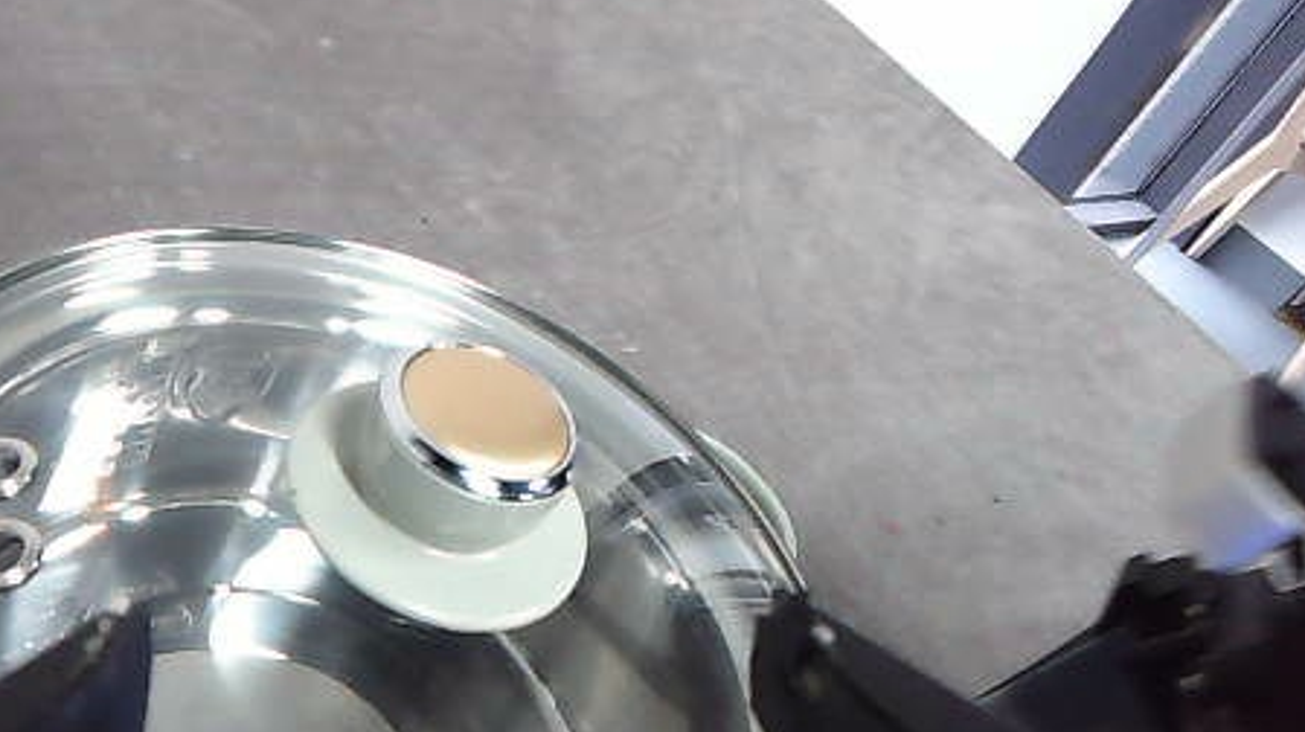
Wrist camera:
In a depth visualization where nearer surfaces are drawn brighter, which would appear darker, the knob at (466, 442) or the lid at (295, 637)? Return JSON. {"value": "the lid"}
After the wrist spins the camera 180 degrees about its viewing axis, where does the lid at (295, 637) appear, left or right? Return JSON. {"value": "right"}
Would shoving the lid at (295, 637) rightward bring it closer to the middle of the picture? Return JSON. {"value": "yes"}
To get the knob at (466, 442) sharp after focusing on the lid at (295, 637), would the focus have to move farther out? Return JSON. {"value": "no"}
